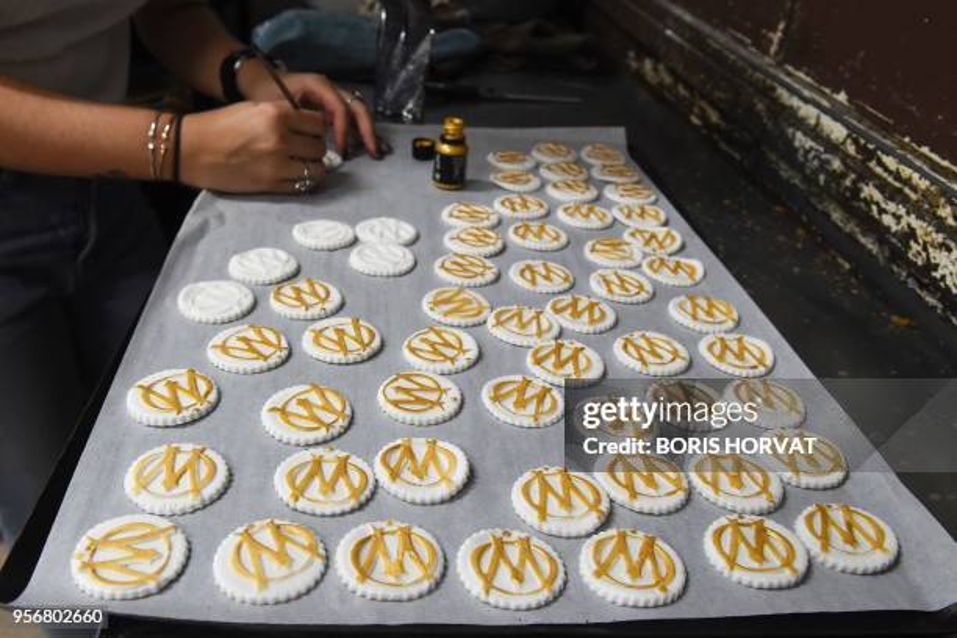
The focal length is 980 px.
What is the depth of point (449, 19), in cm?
102.5
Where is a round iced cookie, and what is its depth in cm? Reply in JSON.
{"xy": [129, 557], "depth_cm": 44.6}
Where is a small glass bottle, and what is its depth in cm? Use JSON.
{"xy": [451, 157], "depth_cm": 75.7}
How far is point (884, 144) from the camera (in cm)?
64.5
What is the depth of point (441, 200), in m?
0.761
